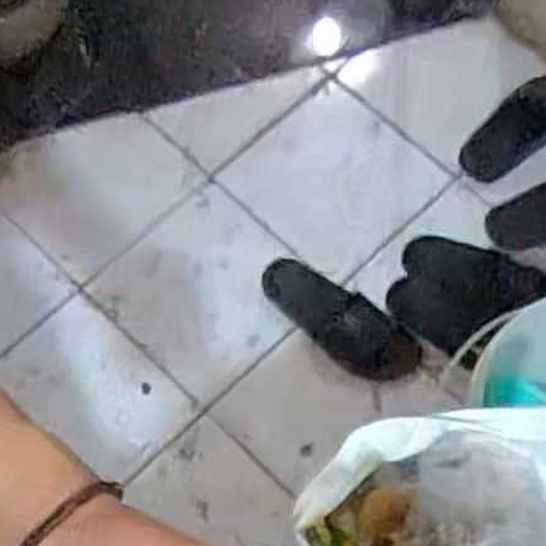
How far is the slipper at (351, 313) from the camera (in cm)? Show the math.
Edge pixels: (266, 265), (412, 373)
True span parallel to the image plane ≈ 28.7 cm
Span in pixels = sqrt((412 - 266)^2 + (373 - 265)^2) = 182 px
Focal length ≈ 910 px
Distance = focal length * true span / span in pixels = 910 * 28.7 / 182 = 143.5 cm
